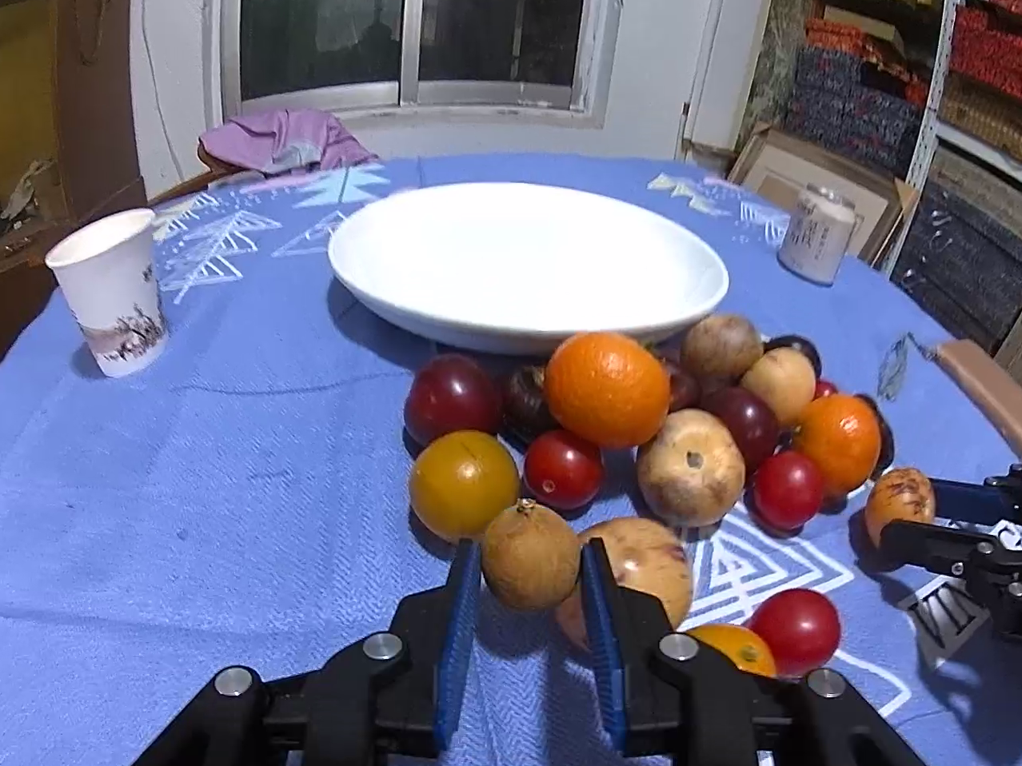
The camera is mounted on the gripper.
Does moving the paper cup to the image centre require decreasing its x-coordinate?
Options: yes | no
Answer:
no
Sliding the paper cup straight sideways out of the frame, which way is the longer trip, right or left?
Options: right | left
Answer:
right
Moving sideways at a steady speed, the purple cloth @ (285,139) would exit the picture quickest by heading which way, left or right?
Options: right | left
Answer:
left
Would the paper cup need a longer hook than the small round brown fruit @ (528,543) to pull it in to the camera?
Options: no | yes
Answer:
yes
